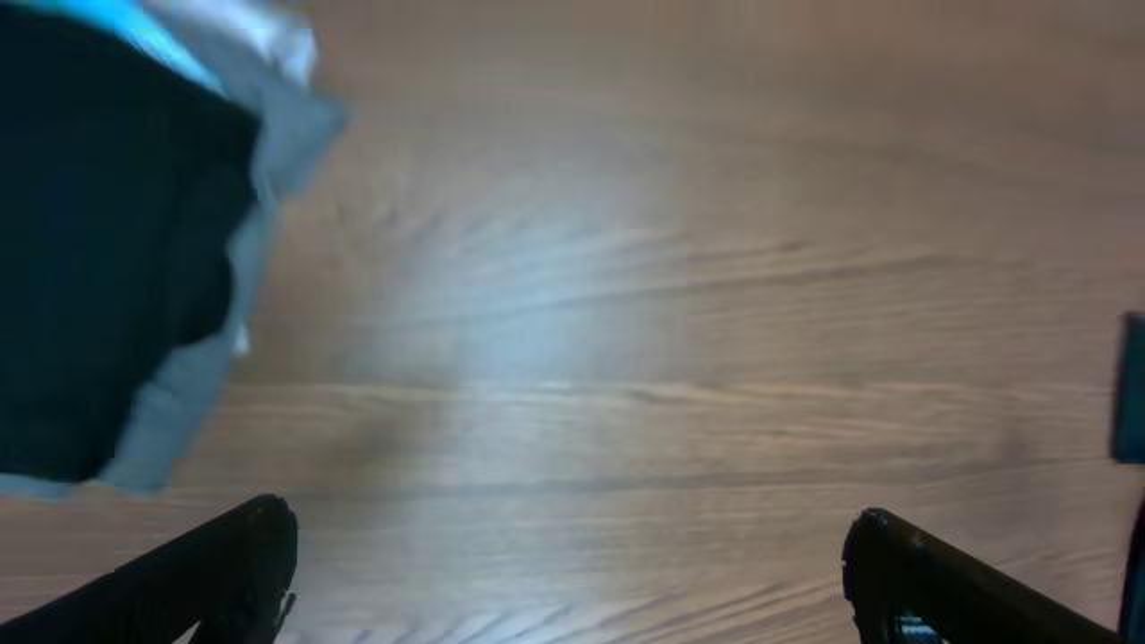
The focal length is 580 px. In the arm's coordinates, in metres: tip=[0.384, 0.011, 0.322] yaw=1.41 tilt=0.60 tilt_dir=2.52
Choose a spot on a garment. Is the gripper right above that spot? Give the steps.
Garment: at (108, 233)
Spot straight below the gripper: (437, 406)
Error right in the image ≈ -0.150 m
Error up in the image ≈ 0.083 m
Image right, in the arm's axes = (cos(yaw), sin(yaw)) = (cos(1.41), sin(1.41)) = (0.160, 0.987)
Image up, in the arm's axes = (-sin(yaw), cos(yaw)) = (-0.987, 0.160)
Move = error right * image right + error up * image up = -0.150 * (0.160, 0.987) + 0.083 * (-0.987, 0.160) = (-0.106, -0.135) m
Target = tip + move = (0.384, 0.011) + (-0.106, -0.135) = (0.278, -0.124) m
Length of the move = sqrt((-0.106)^2 + (-0.135)^2) = 0.172 m
Lined up (within 0.02 m)? 0.172 >= 0.02, so no
